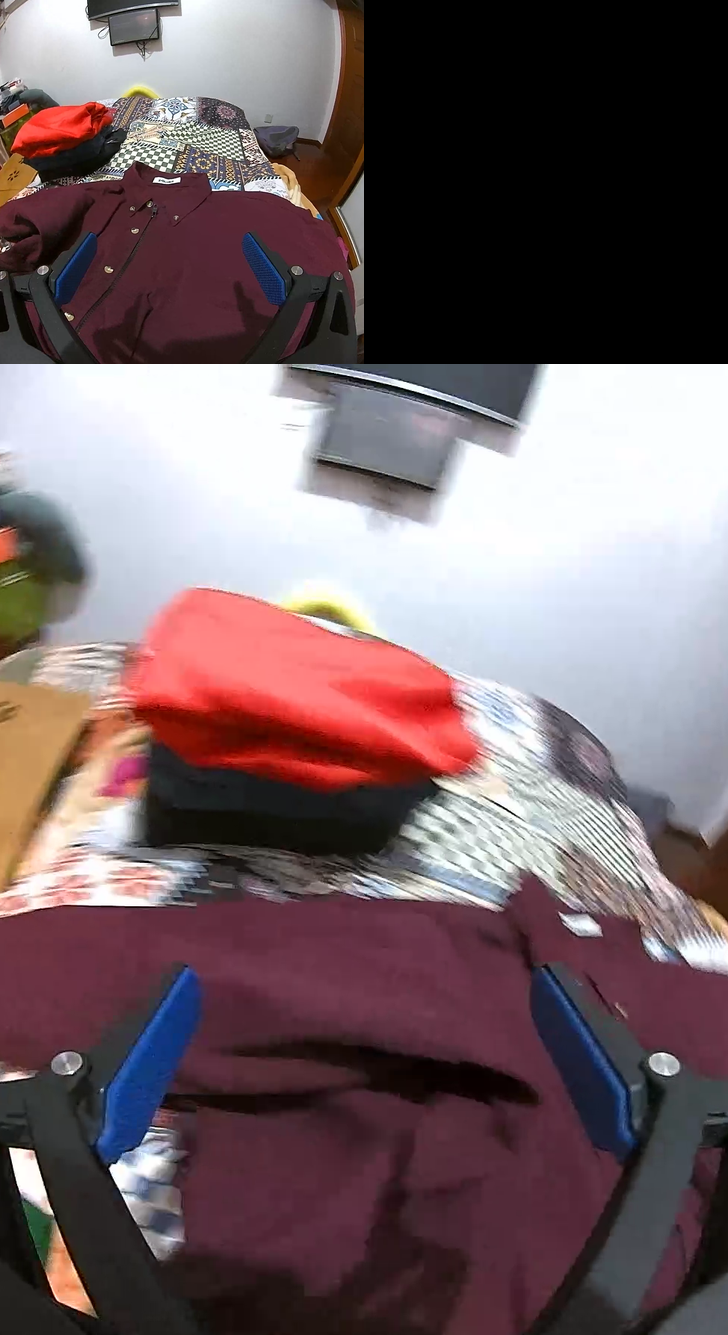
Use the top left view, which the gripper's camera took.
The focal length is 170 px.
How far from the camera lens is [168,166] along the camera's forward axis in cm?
42.8

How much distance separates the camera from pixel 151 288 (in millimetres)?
172

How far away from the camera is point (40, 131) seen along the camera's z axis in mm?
300

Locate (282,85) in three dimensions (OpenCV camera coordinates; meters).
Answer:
(0.966, -0.908, 1.243)

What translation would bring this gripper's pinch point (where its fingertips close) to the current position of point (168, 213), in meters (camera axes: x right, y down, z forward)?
(-0.015, 0.018, 0.182)

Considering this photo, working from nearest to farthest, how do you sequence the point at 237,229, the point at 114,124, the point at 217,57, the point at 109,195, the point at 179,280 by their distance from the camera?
the point at 179,280, the point at 237,229, the point at 109,195, the point at 114,124, the point at 217,57

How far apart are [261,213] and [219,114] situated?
0.547 m

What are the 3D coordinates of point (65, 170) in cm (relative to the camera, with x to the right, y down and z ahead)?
(-32.1, -3.4, 39.9)

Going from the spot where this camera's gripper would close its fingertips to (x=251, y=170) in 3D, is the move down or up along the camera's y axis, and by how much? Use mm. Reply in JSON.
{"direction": "up", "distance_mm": 73}

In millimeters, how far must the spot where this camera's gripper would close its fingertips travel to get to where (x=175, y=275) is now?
96

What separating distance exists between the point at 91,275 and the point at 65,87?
1698 millimetres

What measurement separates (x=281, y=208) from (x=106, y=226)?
1.036 feet

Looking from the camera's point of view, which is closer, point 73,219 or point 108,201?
point 73,219

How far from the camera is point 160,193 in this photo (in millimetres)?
348

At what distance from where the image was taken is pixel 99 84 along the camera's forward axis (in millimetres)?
1216

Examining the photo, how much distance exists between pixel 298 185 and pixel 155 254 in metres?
0.384

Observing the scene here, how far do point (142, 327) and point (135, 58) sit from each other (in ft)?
5.061

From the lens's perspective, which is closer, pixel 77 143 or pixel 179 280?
pixel 179 280

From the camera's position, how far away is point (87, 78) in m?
1.154

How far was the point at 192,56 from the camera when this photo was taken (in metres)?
1.122

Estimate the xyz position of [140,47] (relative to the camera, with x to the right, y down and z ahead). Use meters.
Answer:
(-0.302, -1.076, 1.036)

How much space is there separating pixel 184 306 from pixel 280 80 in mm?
1771

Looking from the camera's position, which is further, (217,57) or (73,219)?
(217,57)

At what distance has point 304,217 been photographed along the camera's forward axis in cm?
25.5

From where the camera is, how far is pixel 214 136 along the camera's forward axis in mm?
605

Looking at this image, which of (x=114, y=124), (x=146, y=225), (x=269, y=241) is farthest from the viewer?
(x=114, y=124)

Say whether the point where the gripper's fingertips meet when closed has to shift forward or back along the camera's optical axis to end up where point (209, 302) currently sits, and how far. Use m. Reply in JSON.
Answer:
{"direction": "forward", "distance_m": 0.022}
